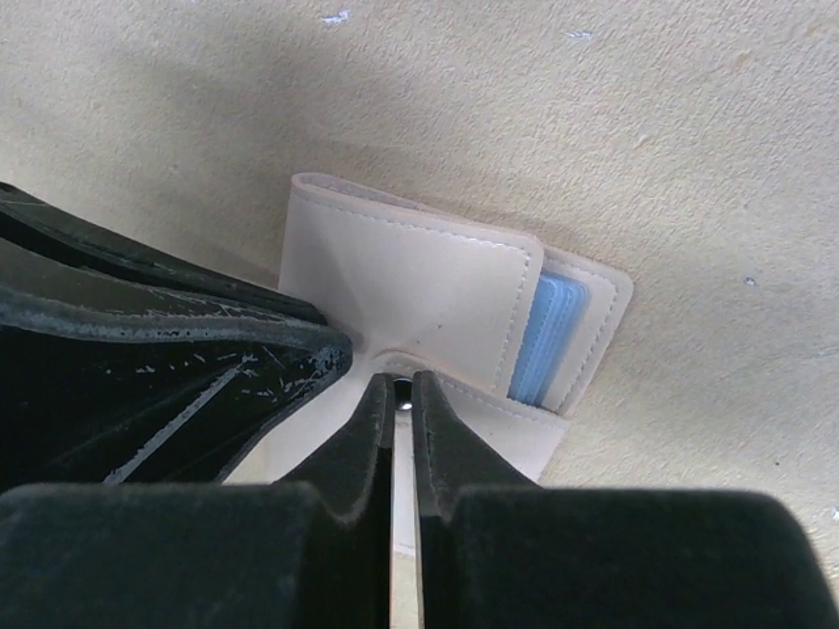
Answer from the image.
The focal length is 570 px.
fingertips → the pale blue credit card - 4.5 cm
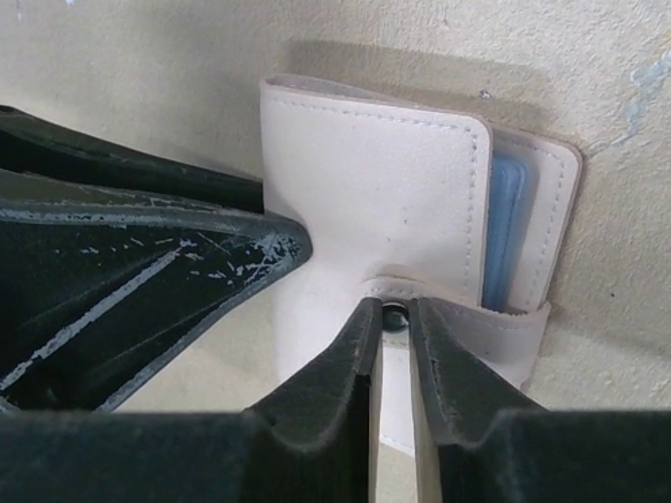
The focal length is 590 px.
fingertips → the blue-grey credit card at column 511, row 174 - 4.4 cm
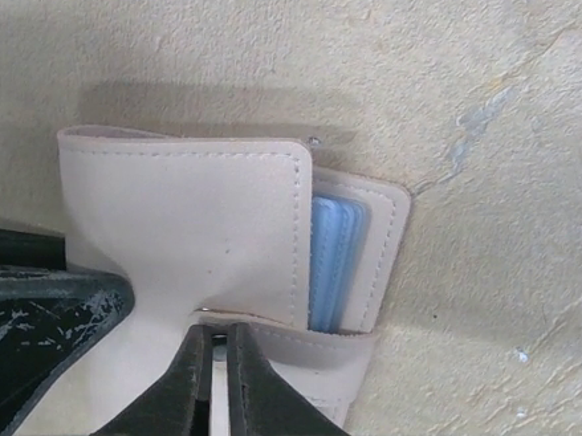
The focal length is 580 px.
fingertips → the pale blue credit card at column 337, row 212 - 4.3 cm
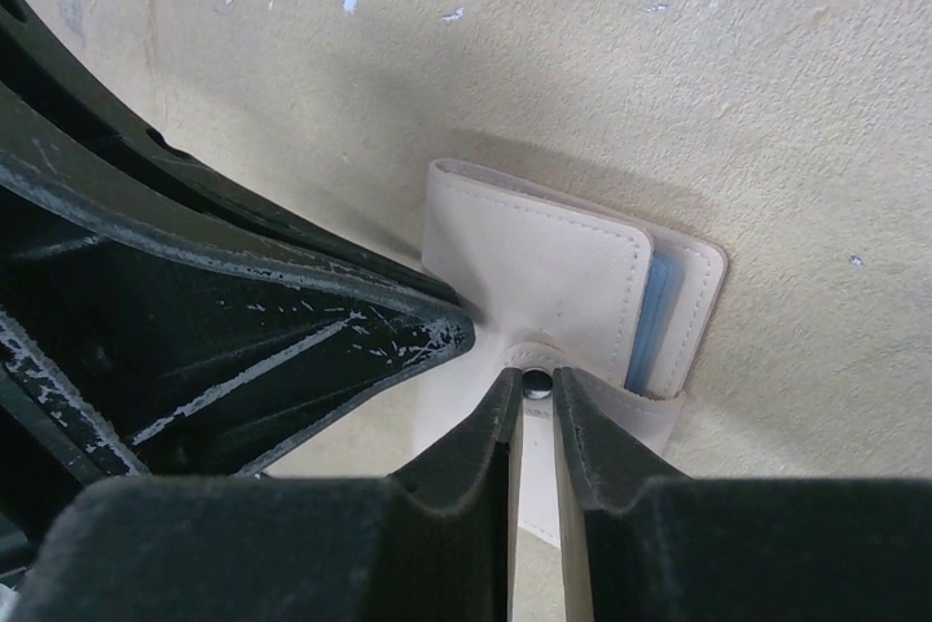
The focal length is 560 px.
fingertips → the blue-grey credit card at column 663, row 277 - 4.2 cm
